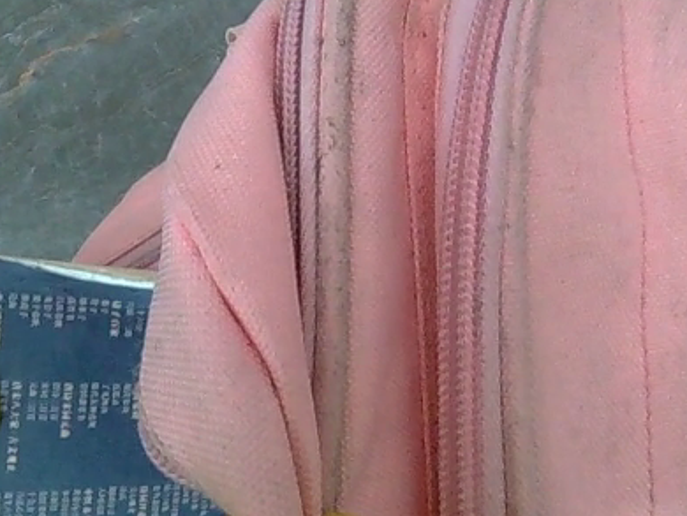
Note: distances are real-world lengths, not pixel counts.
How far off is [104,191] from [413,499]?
13.87 inches

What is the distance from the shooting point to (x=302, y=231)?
11.1 centimetres

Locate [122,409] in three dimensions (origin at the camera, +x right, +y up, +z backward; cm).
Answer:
(-6.8, -4.7, -20.7)

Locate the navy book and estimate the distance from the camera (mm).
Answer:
(37, 400), 197 mm

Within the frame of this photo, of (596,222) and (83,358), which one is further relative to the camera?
(83,358)

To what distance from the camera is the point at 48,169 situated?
426mm

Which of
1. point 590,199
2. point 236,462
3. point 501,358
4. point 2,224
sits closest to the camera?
point 236,462

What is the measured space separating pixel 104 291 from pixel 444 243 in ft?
0.384

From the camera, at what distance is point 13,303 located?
19.4 cm

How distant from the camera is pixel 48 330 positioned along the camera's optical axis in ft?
0.650

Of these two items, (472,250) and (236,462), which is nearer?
(236,462)

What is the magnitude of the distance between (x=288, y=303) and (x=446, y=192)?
51 mm

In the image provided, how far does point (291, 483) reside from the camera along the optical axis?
0.078m

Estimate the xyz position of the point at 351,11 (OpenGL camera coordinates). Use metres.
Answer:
(0.001, 0.043, -0.122)

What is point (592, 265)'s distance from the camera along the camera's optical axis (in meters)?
0.140

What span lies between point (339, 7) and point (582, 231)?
6.5 cm

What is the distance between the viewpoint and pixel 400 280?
0.406 feet

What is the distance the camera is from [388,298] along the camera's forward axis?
0.395 ft
